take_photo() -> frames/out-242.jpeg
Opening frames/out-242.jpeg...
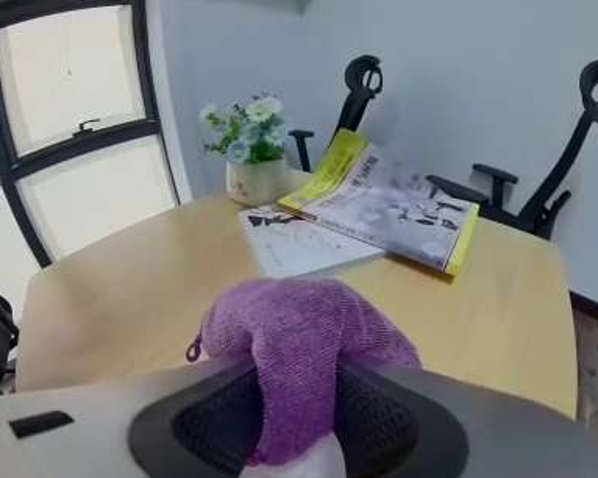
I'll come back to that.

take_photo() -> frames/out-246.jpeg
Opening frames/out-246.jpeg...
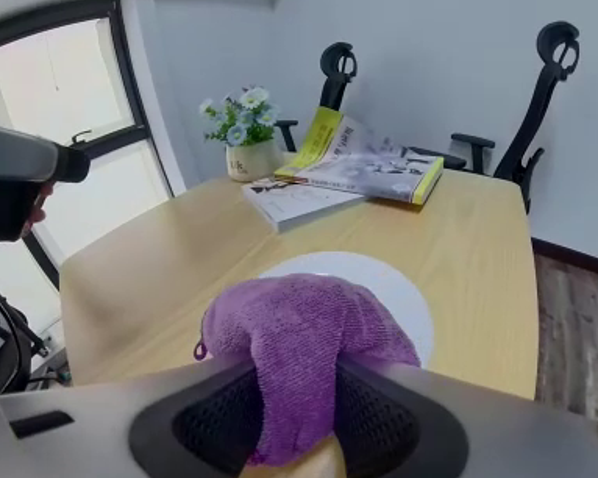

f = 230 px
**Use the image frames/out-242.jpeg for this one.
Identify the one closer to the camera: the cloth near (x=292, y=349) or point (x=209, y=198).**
the cloth near (x=292, y=349)

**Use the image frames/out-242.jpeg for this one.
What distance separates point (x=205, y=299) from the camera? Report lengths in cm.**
23.4 cm

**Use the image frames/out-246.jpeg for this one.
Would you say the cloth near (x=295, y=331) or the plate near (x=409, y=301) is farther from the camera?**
the plate

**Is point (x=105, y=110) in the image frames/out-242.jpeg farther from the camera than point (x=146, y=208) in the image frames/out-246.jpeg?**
no

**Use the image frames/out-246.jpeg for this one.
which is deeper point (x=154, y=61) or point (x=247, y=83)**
point (x=247, y=83)

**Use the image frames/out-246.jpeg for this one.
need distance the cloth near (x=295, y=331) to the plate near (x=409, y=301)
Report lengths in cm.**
11.8 cm

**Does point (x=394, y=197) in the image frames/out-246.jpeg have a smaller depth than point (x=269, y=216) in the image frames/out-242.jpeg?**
yes

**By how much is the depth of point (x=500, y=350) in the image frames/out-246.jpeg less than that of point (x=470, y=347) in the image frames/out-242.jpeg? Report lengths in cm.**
3.0 cm

